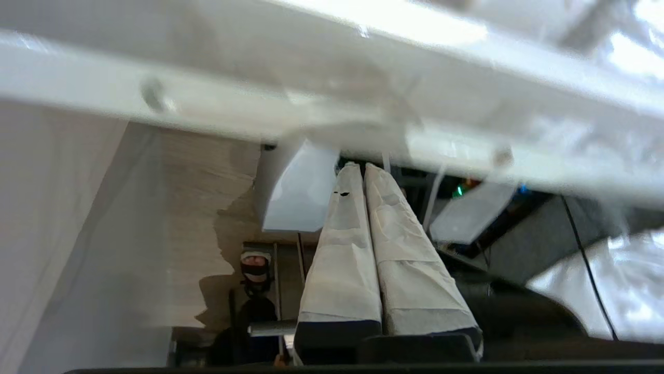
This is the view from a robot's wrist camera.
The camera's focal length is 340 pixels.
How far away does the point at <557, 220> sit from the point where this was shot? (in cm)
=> about 117.6 centimetres
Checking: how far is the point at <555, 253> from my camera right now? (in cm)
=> about 115.2 centimetres
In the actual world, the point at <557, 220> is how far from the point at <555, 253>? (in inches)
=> about 4.6 inches
